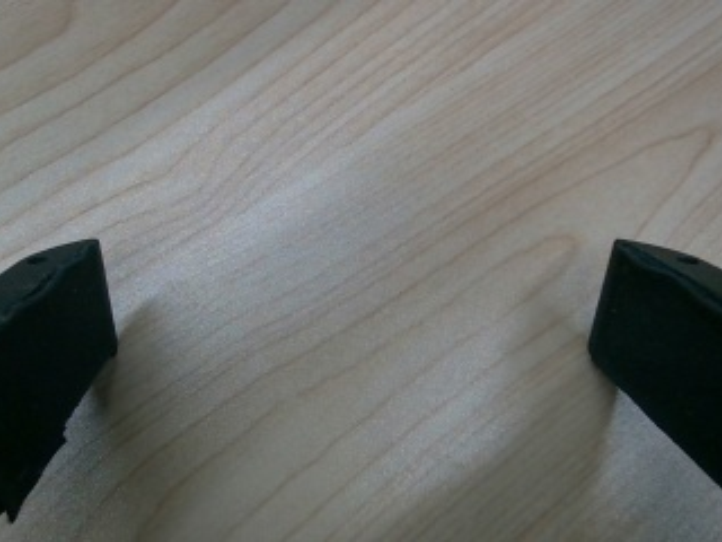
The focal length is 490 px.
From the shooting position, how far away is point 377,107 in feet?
0.394

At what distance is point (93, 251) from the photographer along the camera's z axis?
2.98 inches

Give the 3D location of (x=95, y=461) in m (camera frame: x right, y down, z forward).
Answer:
(-0.048, 0.034, 0.084)

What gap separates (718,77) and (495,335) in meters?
0.097

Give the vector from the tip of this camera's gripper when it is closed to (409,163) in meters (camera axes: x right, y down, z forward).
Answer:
(0.011, -0.031, 0.002)

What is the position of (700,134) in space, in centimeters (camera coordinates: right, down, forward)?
(8.3, -3.4, 12.7)

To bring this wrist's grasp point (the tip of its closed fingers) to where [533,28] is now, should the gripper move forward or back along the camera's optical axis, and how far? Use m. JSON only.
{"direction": "forward", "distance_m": 0.023}

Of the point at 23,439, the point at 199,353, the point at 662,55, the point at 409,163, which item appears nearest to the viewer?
the point at 23,439

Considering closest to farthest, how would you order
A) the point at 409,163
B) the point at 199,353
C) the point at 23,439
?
the point at 23,439, the point at 199,353, the point at 409,163

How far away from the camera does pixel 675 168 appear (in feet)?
0.401

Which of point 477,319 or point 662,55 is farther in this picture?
point 662,55

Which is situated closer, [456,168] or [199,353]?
[199,353]

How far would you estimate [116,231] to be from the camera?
0.100 m

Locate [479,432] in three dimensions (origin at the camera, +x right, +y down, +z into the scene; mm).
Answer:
(22, 30, 94)

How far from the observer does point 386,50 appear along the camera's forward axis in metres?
0.127

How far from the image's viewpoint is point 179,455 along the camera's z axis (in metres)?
0.086

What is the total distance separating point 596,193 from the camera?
0.384 ft

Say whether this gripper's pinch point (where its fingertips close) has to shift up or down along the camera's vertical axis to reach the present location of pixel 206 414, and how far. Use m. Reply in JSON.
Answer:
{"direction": "down", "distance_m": 0.020}

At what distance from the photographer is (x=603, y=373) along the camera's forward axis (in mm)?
99

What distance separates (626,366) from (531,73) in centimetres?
8.1

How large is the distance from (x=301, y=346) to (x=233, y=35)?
84 mm

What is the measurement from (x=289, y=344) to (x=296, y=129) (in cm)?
5.2

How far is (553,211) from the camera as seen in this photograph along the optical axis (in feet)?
0.374

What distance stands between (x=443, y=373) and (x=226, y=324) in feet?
0.144

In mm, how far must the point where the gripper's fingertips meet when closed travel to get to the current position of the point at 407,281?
14

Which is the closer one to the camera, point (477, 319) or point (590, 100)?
point (477, 319)

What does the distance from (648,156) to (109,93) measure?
131 mm
